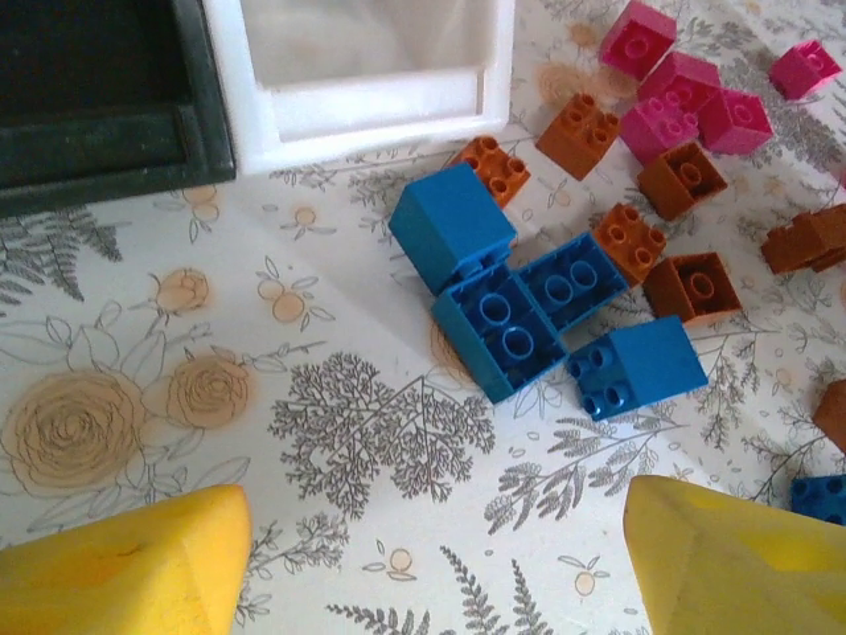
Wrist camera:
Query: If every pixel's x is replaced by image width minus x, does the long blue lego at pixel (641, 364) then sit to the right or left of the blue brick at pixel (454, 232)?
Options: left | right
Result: left
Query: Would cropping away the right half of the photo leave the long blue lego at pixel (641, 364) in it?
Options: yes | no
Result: no
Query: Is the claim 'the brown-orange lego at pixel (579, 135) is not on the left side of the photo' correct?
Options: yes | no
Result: yes
